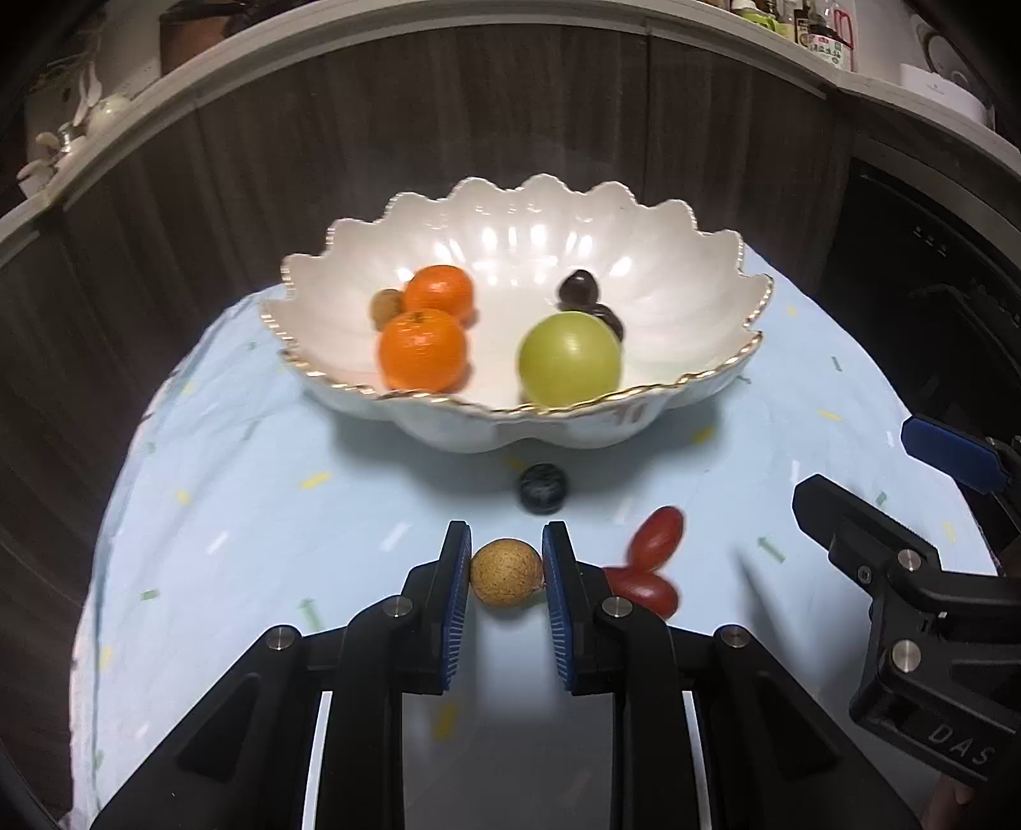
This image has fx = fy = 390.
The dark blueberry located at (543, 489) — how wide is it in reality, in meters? 0.02 m
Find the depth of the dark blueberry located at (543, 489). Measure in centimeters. 16 cm from the camera.
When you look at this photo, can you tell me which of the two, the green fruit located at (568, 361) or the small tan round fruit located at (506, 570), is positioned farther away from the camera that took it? the green fruit
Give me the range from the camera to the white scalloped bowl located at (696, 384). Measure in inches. 5 in, roughly.
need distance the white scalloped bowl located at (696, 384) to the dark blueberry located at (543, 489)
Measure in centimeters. That's roughly 7 cm.
